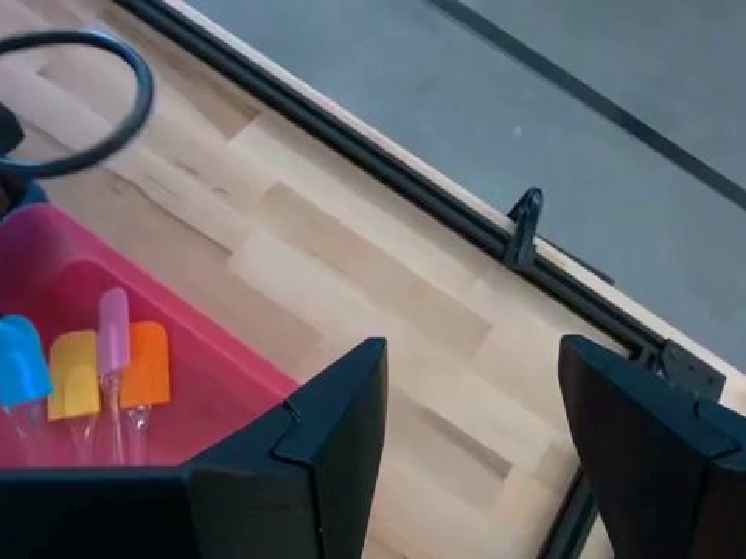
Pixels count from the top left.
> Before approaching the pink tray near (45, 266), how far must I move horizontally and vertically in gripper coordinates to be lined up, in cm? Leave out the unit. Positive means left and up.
(+29.3, -6.6)
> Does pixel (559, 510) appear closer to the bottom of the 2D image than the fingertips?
yes
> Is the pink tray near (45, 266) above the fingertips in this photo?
yes
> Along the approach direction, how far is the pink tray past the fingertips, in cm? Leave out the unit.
24.5
